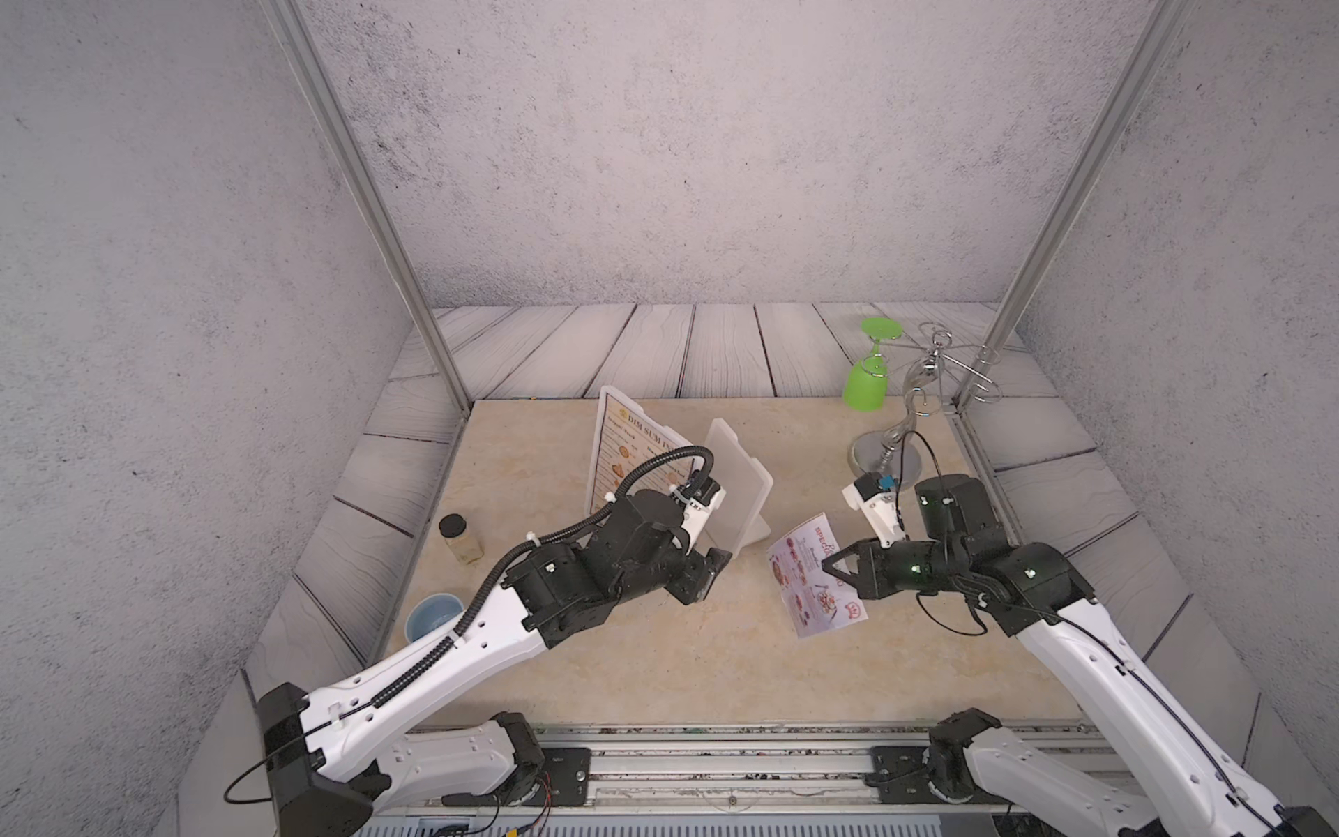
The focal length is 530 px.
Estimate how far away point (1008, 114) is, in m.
0.819
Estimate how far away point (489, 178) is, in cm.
89.1
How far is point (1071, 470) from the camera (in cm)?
92.6
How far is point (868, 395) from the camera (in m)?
1.044
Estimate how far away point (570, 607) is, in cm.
46.5
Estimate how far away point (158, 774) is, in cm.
54.9
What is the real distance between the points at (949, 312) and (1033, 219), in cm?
21.6
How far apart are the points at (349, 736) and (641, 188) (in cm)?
85.0
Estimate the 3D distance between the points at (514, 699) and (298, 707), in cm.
45.7
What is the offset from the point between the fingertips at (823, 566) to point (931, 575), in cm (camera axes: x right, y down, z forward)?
9.0, -1.8, -11.9
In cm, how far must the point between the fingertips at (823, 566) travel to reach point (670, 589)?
22.1
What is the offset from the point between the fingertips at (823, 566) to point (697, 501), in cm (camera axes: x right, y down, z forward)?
-17.3, -10.0, -11.8
